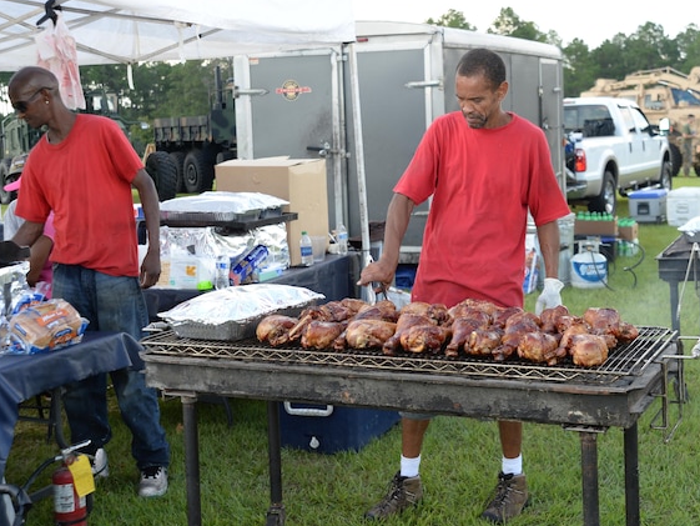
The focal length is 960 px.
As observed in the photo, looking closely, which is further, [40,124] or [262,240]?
[262,240]

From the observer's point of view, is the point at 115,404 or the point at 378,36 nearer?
the point at 115,404

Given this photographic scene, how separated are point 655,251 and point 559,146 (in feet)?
6.78

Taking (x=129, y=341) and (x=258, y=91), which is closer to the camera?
(x=129, y=341)

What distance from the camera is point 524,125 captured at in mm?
4163

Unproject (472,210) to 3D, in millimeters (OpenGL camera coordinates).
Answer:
(531, 228, -4163)

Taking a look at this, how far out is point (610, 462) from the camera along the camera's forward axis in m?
5.15

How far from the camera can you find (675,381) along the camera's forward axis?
3.93 metres

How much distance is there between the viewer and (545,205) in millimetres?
4224

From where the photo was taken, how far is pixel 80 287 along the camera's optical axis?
4761 mm

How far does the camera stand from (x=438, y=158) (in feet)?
13.9

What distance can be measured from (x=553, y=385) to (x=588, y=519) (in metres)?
0.53

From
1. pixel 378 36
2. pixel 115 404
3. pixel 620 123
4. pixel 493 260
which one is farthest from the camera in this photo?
pixel 620 123

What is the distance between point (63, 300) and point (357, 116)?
112 inches

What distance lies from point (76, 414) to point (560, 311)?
107 inches

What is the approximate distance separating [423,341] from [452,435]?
8.43 ft

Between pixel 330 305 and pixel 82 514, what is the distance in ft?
4.83

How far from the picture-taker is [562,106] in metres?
12.4

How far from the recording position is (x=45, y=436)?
6112mm

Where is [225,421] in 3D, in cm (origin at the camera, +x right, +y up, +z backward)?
(-80, -101, -615)

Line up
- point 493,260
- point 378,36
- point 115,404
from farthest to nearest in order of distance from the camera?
point 378,36 → point 115,404 → point 493,260

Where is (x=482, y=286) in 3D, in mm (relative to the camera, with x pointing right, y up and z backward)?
(580, -104, -4206)

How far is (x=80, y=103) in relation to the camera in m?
4.84
